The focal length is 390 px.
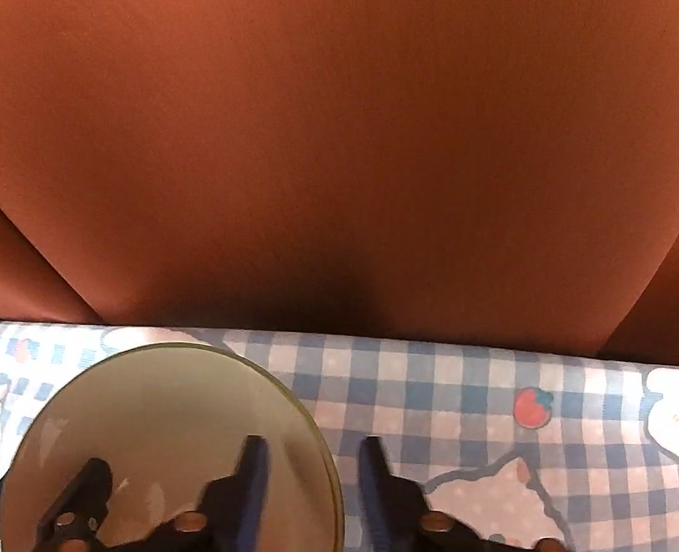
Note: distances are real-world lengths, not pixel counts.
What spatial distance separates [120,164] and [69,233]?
63 millimetres

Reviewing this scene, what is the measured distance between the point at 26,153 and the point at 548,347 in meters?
0.289

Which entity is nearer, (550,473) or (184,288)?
(550,473)

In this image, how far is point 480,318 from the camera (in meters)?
0.193

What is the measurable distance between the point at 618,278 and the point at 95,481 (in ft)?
0.804

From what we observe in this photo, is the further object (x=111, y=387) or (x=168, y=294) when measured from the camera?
(x=168, y=294)

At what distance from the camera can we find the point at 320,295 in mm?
195

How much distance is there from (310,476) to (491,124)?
0.124 m

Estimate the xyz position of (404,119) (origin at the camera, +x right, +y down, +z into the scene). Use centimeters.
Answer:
(2.1, -5.2, 11.9)

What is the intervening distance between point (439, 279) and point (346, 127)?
3.36 inches

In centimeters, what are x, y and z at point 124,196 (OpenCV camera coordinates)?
(-9.2, -3.9, 14.9)

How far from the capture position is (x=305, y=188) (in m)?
0.145

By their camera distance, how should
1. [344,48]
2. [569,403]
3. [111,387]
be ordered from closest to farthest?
[344,48] → [111,387] → [569,403]

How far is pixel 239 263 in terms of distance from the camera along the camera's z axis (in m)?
0.181

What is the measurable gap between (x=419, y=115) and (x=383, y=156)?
21mm

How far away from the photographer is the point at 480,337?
0.205m

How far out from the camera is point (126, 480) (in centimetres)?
11.9

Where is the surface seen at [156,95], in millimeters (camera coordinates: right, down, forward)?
(-60, -66, 113)

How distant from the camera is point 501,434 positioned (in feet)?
0.551

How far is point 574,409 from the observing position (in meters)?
0.172

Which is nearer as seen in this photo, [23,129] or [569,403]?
[23,129]

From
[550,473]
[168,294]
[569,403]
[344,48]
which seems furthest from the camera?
[168,294]

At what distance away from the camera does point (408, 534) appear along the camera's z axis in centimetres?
6.7
